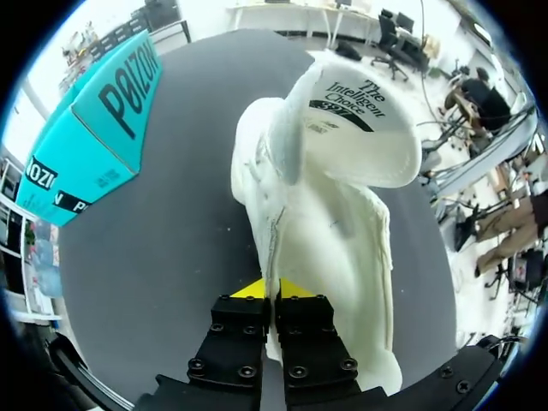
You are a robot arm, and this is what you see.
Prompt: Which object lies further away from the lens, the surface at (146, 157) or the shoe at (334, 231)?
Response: The surface at (146, 157)

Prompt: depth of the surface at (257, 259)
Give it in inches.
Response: 7.0 inches

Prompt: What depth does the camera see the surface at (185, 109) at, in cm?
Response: 25.0 centimetres

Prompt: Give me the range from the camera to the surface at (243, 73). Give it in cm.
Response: 28.6 centimetres

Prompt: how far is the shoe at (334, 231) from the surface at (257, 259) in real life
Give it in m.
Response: 0.081 metres

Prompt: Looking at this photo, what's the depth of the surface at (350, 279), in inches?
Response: 5.9 inches

